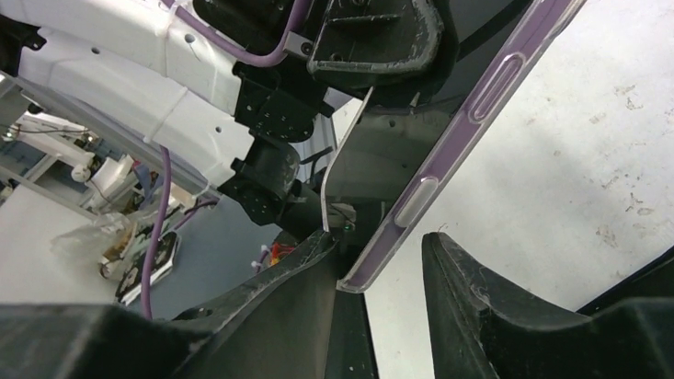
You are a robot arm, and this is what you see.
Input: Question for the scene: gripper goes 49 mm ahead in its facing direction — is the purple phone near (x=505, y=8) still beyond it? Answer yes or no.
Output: No.
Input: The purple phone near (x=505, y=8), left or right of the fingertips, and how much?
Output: For the purple phone near (x=505, y=8): 35 mm to the right.
